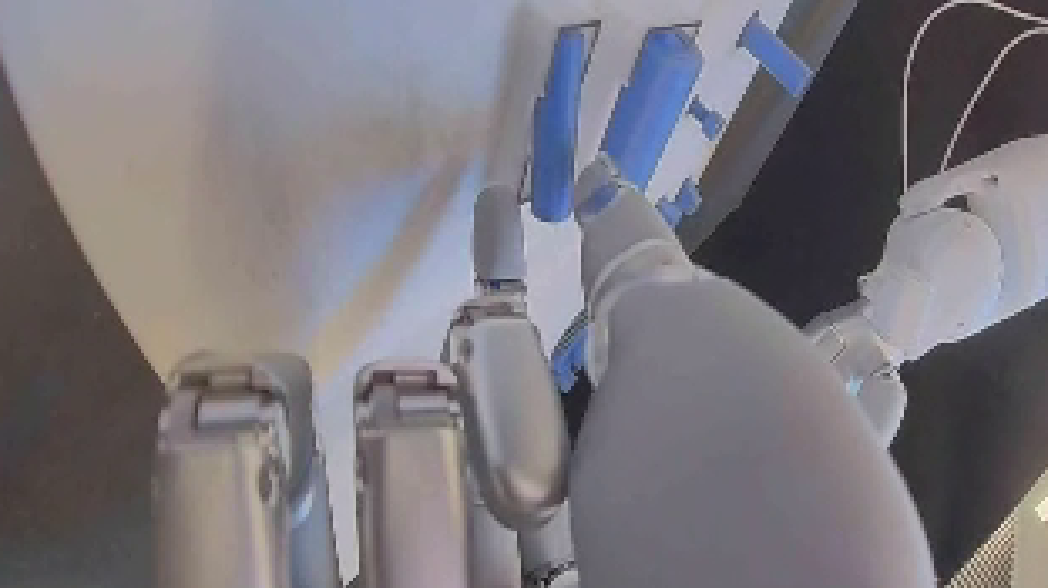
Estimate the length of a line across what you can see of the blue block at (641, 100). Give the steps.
Real size: about 2.0 cm
Edges: (621, 91), (676, 116)
Apparent size = sqrt((676 - 621)^2 + (116 - 91)^2) = 60 px
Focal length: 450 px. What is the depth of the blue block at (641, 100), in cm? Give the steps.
Depth = focal length * real size / apparent size = 450 * 2.0 / 60 = 15.0 cm
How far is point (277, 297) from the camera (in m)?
0.100
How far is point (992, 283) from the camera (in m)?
0.264
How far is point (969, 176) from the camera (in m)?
0.287
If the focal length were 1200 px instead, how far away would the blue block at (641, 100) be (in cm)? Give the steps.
Depth = focal length * real size / apparent size = 1200 * 2.0 / 60 = 40.0 cm
